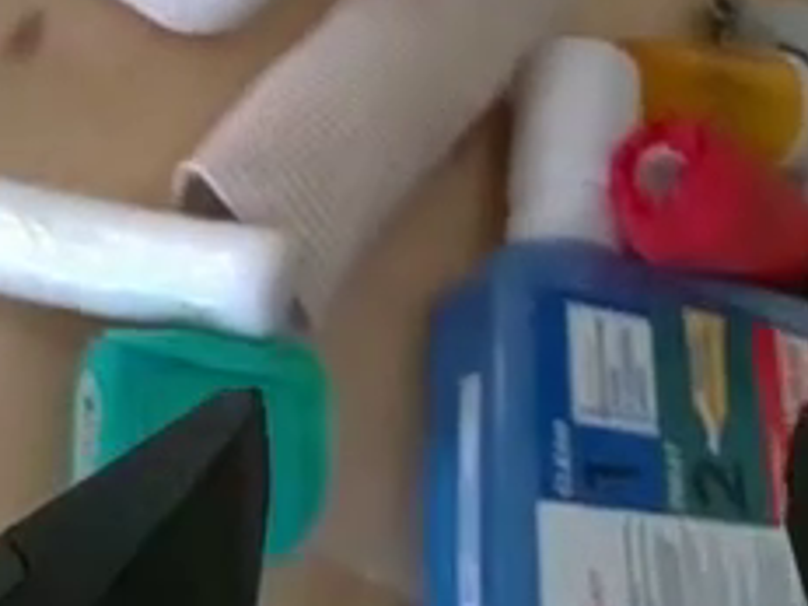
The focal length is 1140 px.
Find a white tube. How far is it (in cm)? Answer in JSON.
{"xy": [61, 250], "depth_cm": 25.7}
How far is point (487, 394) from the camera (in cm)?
28.8
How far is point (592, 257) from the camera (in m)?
0.312
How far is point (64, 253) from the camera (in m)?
0.257
